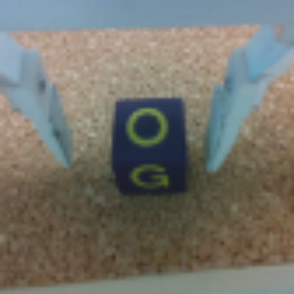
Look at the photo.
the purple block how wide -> 3.2 centimetres or so.
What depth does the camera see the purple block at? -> About 16.7 centimetres.
